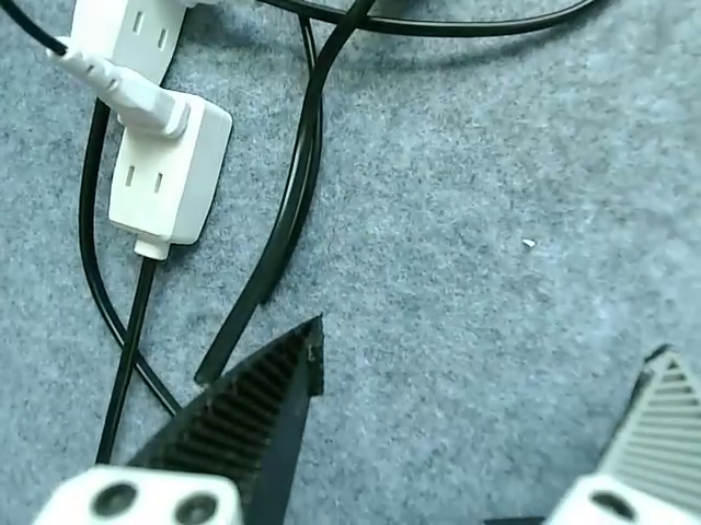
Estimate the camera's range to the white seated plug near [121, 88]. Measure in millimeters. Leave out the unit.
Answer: 138
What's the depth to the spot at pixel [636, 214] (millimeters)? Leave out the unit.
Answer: 131
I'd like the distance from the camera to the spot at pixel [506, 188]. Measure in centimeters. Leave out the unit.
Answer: 14
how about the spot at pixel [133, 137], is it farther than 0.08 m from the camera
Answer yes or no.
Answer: yes
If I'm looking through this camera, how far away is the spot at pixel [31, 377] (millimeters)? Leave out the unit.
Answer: 202
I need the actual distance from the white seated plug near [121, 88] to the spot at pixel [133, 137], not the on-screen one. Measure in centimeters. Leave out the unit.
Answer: 3
